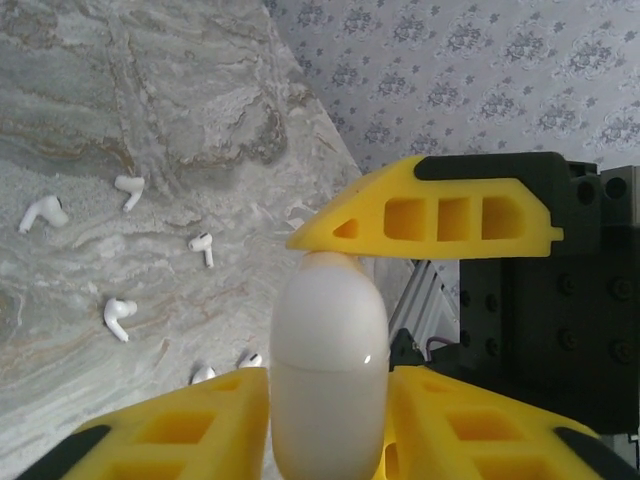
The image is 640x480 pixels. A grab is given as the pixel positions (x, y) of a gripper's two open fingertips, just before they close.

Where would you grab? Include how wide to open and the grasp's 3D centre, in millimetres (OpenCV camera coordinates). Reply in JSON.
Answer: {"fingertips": [[67, 308], [163, 314]], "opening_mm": 69, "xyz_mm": [-154, 53, 292]}

